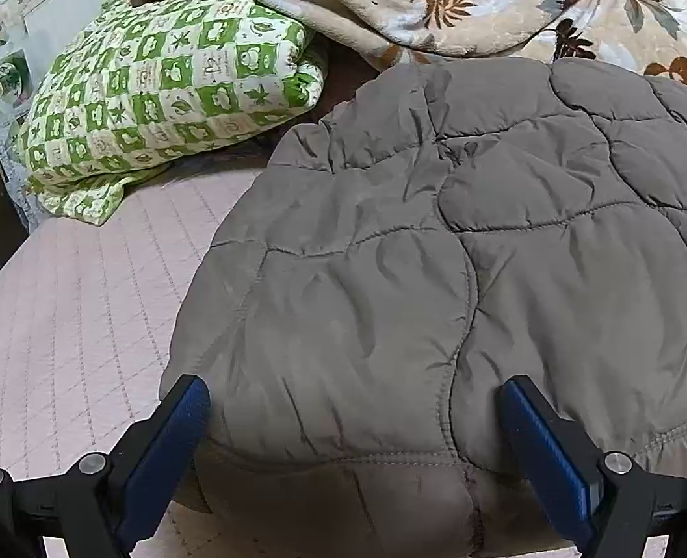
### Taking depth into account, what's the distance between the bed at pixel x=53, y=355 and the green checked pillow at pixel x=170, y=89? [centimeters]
around 30.1 centimetres

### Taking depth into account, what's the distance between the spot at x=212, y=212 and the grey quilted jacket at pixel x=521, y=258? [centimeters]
around 36.2 centimetres

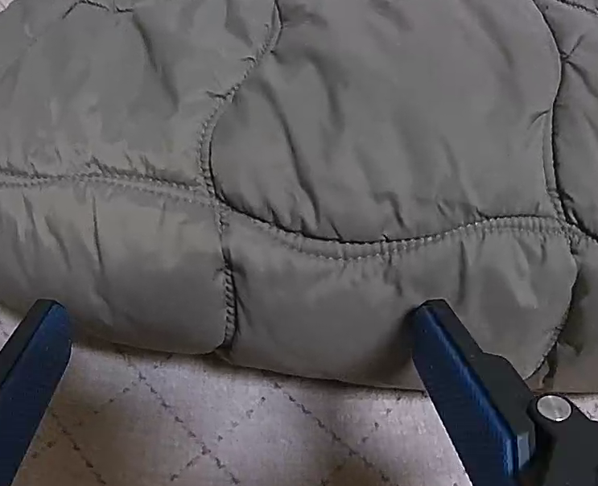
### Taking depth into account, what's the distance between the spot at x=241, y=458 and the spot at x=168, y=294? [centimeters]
around 6.2 centimetres

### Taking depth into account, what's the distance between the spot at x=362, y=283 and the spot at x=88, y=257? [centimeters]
around 7.2 centimetres

